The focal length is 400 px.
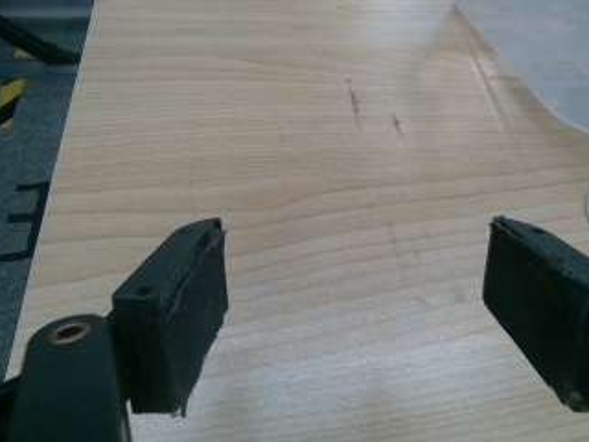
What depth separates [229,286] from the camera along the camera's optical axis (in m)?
0.154

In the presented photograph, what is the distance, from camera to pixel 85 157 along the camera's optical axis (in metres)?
0.183

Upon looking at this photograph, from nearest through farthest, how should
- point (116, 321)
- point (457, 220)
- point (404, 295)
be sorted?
point (116, 321) → point (404, 295) → point (457, 220)

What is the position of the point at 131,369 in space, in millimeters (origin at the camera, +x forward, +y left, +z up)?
(72, 29, -26)

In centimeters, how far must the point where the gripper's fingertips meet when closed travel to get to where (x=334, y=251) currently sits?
5.2

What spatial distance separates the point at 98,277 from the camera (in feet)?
0.500

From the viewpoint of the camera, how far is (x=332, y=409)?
0.432 feet

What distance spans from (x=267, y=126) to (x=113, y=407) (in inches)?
6.50

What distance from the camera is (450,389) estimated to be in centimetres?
13.6

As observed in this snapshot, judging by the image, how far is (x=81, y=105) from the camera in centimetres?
20.1

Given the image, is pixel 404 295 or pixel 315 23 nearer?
pixel 404 295

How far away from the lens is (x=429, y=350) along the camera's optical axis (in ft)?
0.472

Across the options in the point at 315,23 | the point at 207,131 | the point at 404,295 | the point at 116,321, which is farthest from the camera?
the point at 315,23

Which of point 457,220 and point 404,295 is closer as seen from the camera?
point 404,295

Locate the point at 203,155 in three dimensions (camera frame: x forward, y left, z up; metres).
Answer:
(0.188, 0.042, 0.030)

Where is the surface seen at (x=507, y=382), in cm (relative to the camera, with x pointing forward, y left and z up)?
(13.9, -7.6, -5.8)

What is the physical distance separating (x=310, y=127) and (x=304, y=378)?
0.395 ft

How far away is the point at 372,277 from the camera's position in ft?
0.522

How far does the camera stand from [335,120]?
8.11 inches

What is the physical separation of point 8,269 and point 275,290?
78.8 centimetres

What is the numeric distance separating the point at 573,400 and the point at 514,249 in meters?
0.031

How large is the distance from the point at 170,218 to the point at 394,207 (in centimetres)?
9.7

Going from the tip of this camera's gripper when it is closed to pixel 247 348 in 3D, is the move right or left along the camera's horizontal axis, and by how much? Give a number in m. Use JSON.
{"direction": "left", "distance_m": 0.032}

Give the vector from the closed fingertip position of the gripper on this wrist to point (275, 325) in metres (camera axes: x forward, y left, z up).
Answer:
(0.034, 0.022, -0.030)

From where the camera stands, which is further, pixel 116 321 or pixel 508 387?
pixel 508 387

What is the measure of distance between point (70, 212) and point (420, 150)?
161 millimetres

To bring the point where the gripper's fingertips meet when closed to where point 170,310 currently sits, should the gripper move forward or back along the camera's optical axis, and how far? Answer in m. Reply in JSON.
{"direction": "back", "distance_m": 0.040}
